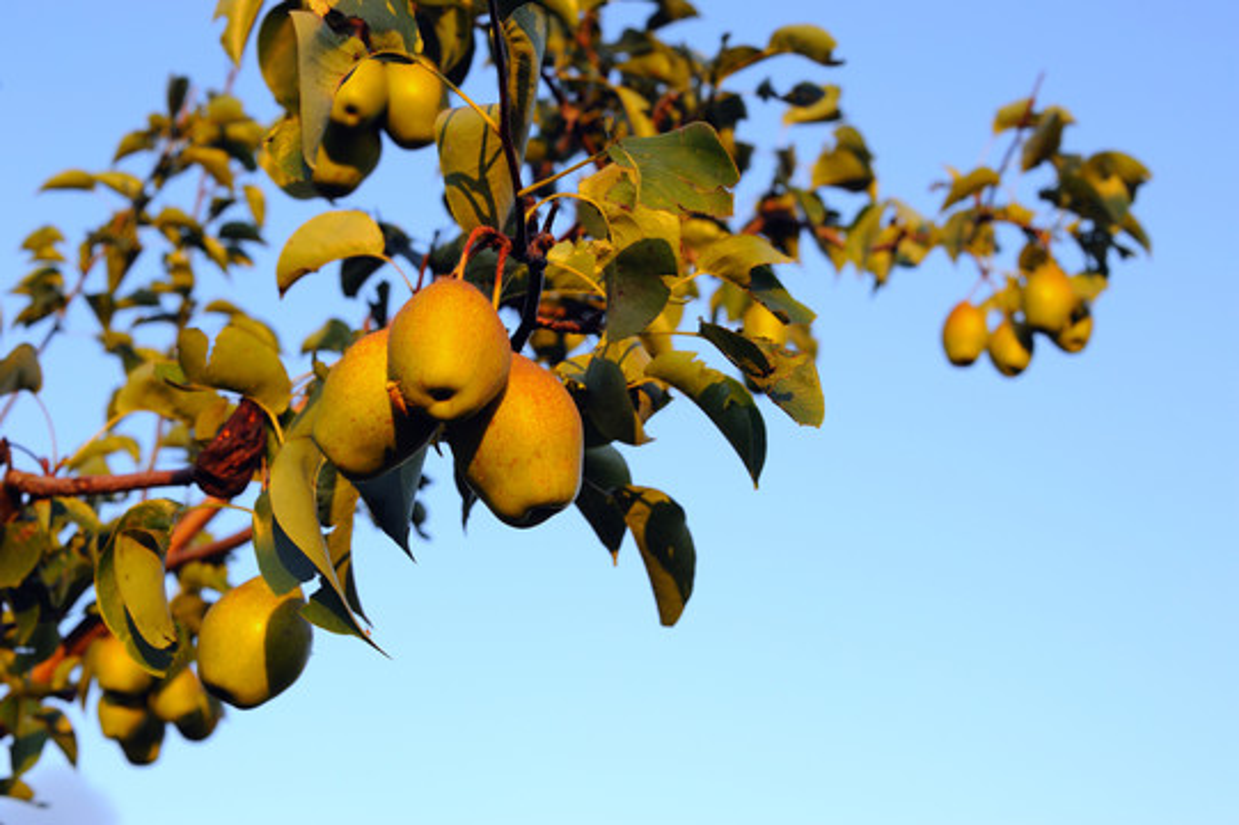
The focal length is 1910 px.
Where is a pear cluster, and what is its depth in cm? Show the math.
Position in the image: (454, 406)
Edge pixels: (344, 354), (580, 464)
Apparent span = sqrt((580 - 344)^2 + (464 - 354)^2) = 260 px
True span ≈ 11.9 cm
Distance from the camera = focal length * true span / apparent span = 1910 * 11.9 / 260 = 87.4 cm
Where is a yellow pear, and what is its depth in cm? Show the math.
Position in the image: (523, 448)
Edge pixels: (514, 525), (532, 363)
Apparent span = sqrt((532 - 514)^2 + (525 - 363)^2) = 163 px
True span ≈ 7.5 cm
Distance from the camera = focal length * true span / apparent span = 1910 * 7.5 / 163 = 87.9 cm
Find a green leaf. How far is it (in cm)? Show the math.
Position in the image: (140, 583)
Edge pixels: (138, 505), (143, 665)
Apparent span = sqrt((143 - 138)^2 + (665 - 505)^2) = 160 px
True span ≈ 8.9 cm
Distance from the camera = focal length * true span / apparent span = 1910 * 8.9 / 160 = 106.2 cm
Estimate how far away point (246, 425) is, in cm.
117.7
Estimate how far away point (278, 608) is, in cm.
109.9
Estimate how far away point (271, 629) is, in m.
1.090
